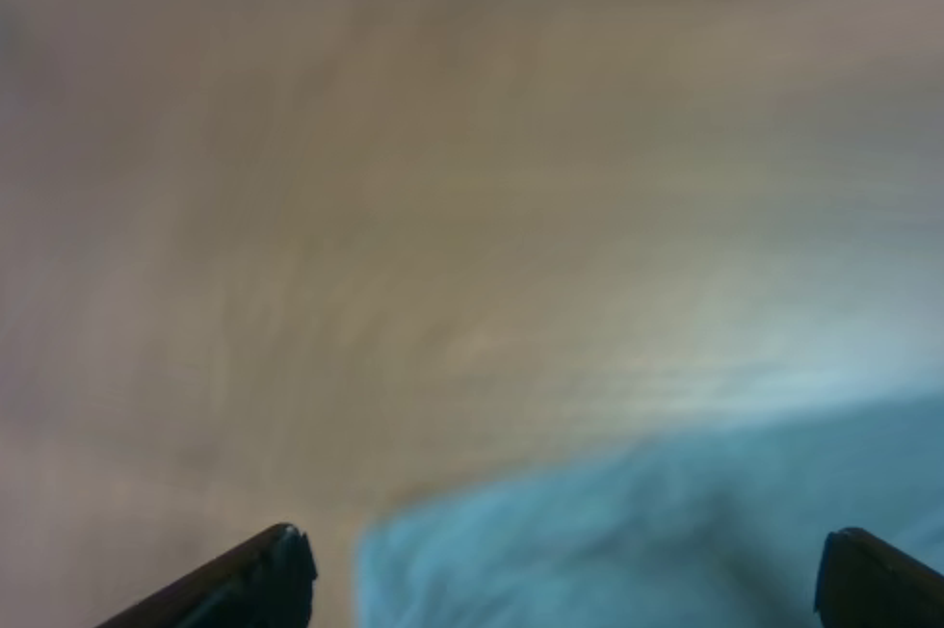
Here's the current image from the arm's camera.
The gap from the gripper tips to the light-blue garment located at (619,567) is around 23.3 cm.
